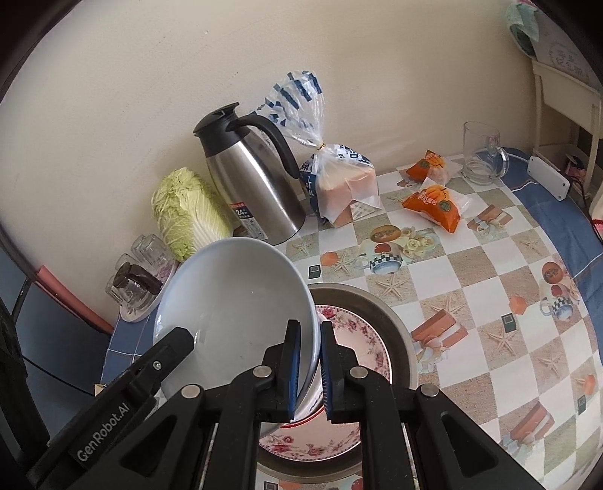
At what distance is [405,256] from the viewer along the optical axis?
32.7cm

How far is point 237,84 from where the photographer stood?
363mm

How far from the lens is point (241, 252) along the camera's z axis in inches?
5.41

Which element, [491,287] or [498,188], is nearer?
[491,287]

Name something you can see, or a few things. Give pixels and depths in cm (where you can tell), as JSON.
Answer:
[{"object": "plate", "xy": [358, 339], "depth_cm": 23.5}, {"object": "glass mug", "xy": [482, 154]}, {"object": "white power strip", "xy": [548, 183]}, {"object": "dish", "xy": [399, 324], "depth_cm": 20.9}]

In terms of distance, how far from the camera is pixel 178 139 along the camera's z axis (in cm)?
43.0

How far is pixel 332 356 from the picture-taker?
0.277 ft

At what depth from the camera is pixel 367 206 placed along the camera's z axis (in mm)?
396

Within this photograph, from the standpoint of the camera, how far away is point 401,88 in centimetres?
36.2

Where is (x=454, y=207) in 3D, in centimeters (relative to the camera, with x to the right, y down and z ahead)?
(24.4, -6.5, 31.1)

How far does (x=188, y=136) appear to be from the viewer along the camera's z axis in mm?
429

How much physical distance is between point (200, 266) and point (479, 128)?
531mm

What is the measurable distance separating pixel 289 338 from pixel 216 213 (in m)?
0.397

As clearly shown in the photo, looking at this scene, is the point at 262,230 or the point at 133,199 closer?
the point at 262,230

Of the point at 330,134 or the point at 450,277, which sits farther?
the point at 330,134

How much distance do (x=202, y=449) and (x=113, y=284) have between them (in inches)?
23.89

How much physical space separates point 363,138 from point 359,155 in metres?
0.106

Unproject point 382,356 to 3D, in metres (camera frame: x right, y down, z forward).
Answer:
(0.080, 0.108, 0.198)
